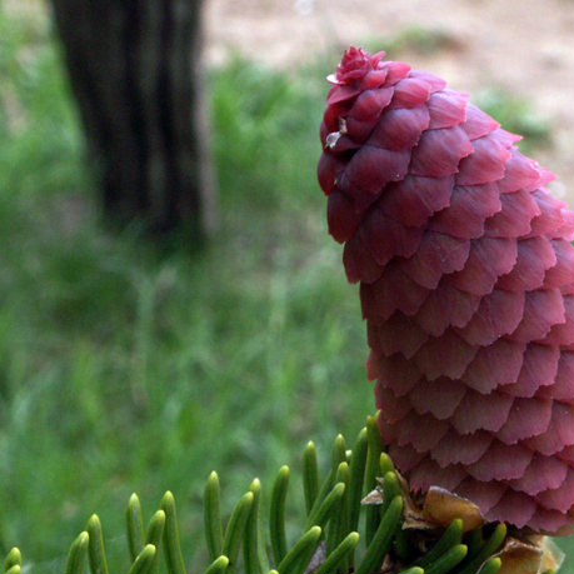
Q1. distance camera the young spruce cone @ column 469, row 299
I need it in mm.
A1. about 135 millimeters

Q2. distance camera pixel column 512, row 188
I need it in mm.
A2. about 135 millimeters

Q3. distance camera pixel column 328, row 174
I need it in mm.
A3. about 136 millimeters

Q4. distance camera pixel column 472, row 510
I need it in mm.
A4. about 141 millimeters

Q5. distance camera pixel column 428, row 229
I need it in mm.
A5. about 134 millimeters

